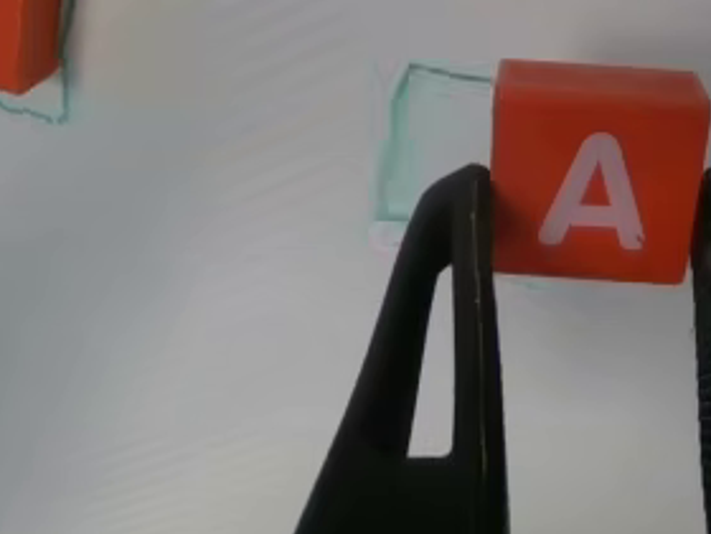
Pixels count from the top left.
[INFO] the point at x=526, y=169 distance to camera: 11.7 cm
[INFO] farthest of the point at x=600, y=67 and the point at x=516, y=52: the point at x=516, y=52
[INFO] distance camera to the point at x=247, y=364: 22.9 cm
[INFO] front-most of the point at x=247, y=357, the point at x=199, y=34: the point at x=199, y=34
